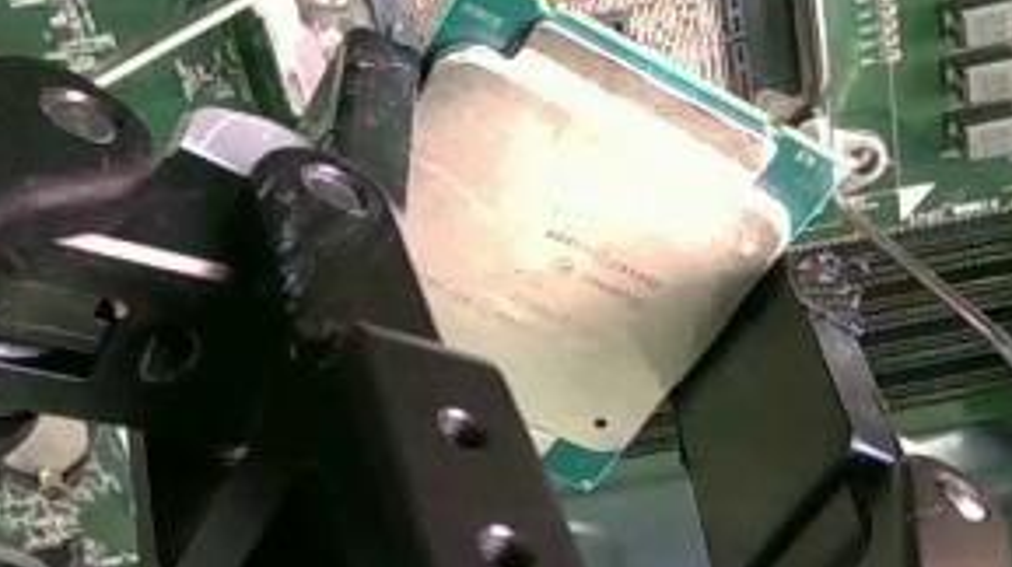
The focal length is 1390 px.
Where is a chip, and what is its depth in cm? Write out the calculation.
Position in the image: (593, 246)
Endpoints: (417, 91), (715, 335)
Size in the image = sqrt((715 - 417)^2 + (335 - 91)^2) = 385 px
Physical size ≈ 4.2 cm
Depth = focal length * physical size / size in the image = 1390 * 4.2 / 385 = 15.2 cm
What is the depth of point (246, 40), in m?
0.231
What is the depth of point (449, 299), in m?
0.148
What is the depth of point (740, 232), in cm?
14.6
